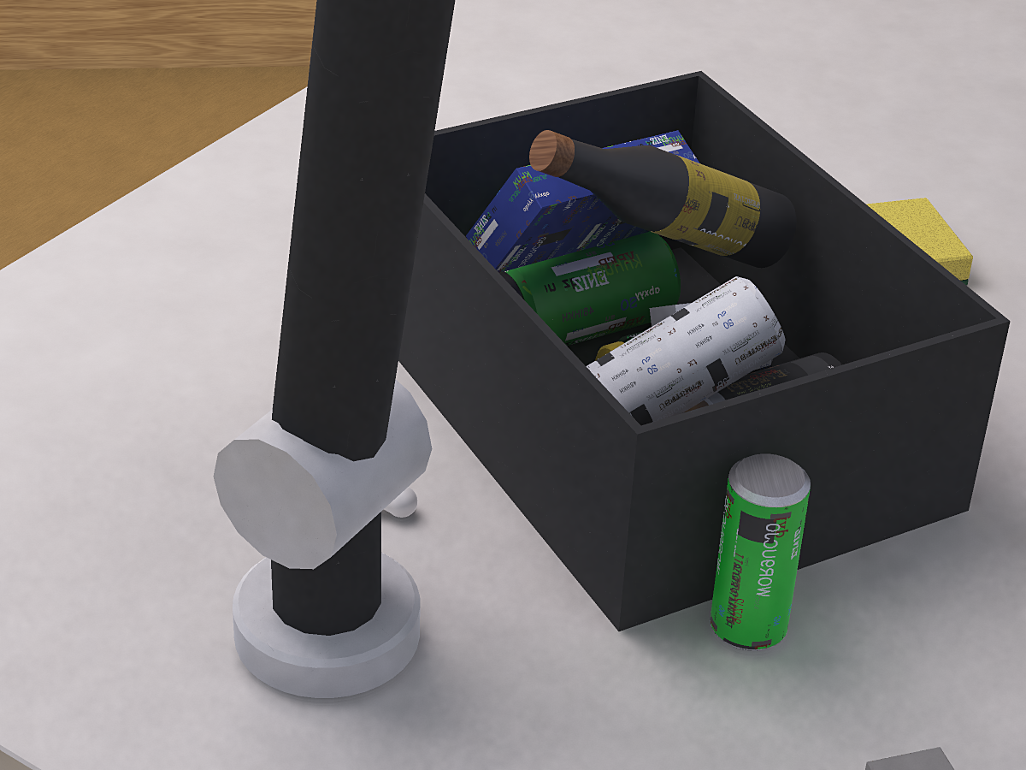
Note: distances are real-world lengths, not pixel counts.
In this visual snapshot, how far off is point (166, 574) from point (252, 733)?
0.17 m

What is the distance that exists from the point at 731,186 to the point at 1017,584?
360 millimetres

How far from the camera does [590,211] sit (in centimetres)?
156.8

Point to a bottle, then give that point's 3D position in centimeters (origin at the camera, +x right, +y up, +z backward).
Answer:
[675, 197], at (11.9, 13.7, -151.6)

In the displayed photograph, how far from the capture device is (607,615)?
1421 millimetres

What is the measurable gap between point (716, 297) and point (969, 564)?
0.26 m

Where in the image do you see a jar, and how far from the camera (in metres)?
(600, 287), 1.635 metres

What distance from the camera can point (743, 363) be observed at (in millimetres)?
1486

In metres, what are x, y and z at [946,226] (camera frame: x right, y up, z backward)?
(0.375, 0.137, -1.794)

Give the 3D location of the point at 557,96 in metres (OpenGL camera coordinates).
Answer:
(0.044, 0.281, -2.020)

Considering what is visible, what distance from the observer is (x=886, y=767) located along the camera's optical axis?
1.25 m

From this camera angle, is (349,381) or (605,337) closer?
(349,381)

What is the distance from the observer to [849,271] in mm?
1579

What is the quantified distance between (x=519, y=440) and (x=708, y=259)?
14.15 inches

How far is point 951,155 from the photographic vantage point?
195.6 centimetres

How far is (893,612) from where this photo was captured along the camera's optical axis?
1.44 meters

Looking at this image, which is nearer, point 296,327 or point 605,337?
point 296,327

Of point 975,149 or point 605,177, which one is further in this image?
point 975,149

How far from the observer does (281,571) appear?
4.357 ft
